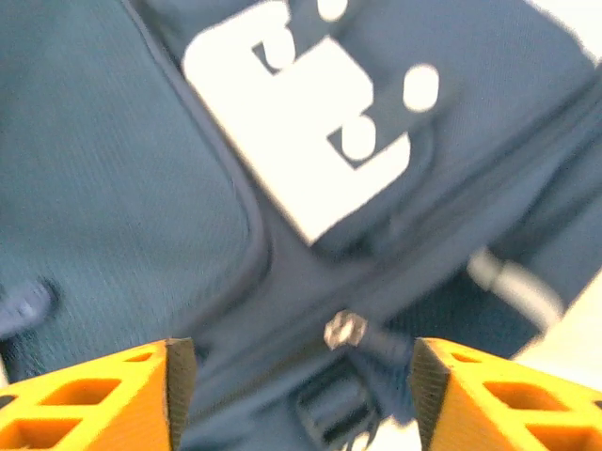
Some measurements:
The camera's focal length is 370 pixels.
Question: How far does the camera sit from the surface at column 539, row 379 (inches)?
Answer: Somewhere near 2.8 inches.

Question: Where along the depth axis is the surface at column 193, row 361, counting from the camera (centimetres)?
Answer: It's 9.7 centimetres away.

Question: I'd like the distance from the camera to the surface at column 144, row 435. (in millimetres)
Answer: The depth is 69 millimetres.

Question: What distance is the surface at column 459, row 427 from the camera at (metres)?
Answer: 0.068 metres or so.

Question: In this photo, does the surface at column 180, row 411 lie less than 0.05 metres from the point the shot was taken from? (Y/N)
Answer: N

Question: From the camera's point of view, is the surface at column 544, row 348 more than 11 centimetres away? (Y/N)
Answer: Y

